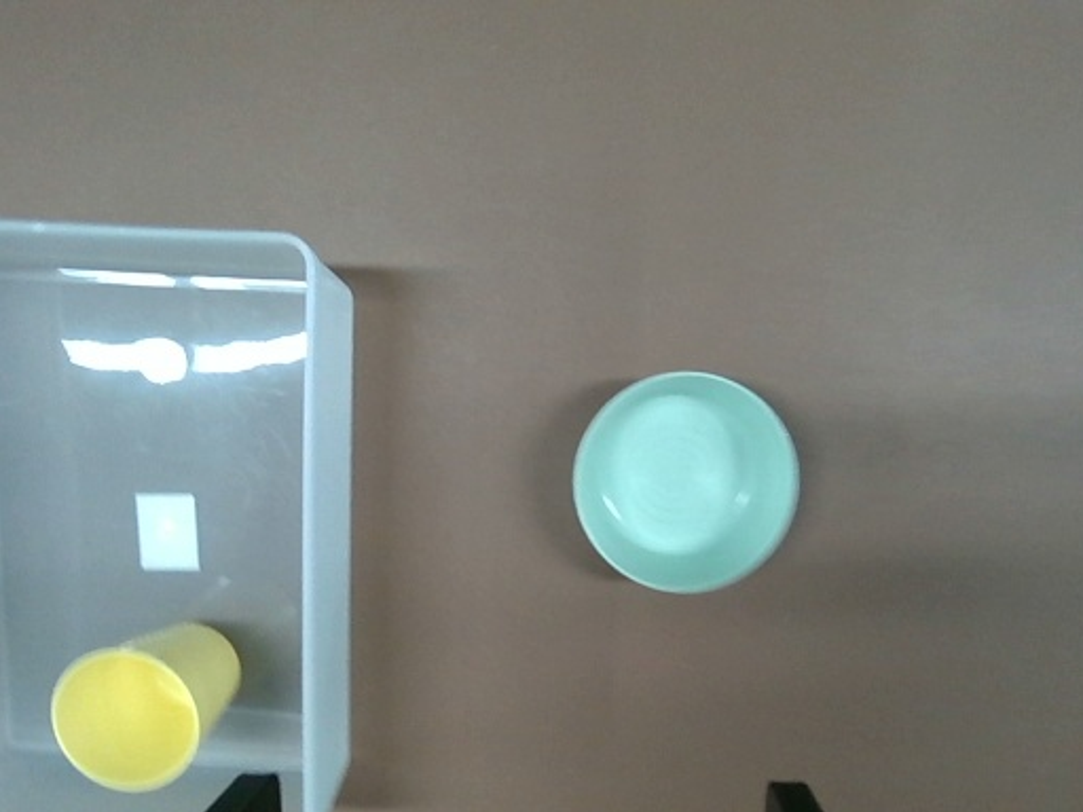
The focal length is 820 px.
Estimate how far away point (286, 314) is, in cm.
47.1
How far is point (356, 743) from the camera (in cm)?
51.1
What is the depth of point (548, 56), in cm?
45.0
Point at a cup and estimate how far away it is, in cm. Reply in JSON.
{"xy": [140, 703], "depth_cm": 46.5}
